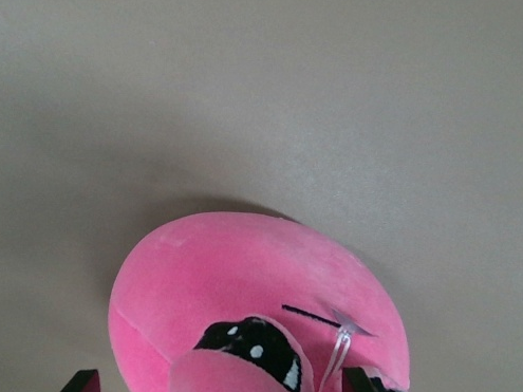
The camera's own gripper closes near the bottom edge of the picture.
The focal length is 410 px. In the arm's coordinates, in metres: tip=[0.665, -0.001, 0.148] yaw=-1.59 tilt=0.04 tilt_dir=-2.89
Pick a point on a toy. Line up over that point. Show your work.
Toy: pixel (242, 310)
Going straight down, the gripper lands at: (221, 375)
Offset right in the image ≈ 0.009 m
Offset up in the image ≈ 0.018 m
Image right, in the arm's axes = (cos(yaw), sin(yaw)) = (cos(-1.59), sin(-1.59)) = (-0.019, -1.000)
Image up, in the arm's axes = (-sin(yaw), cos(yaw)) = (1.000, -0.019)
Move = offset right × image right + offset up × image up = 0.009 × (-0.019, -1.000) + 0.018 × (1.000, -0.019) = (0.018, -0.009) m
Target = tip + move = (0.665, -0.001) + (0.018, -0.009) = (0.683, -0.010) m
Distance to move = √(0.018² + (-0.009)²) = 0.02012 m
Lined up before the move (within 0.02 m)? 0.02012 ≥ 0.02, so no
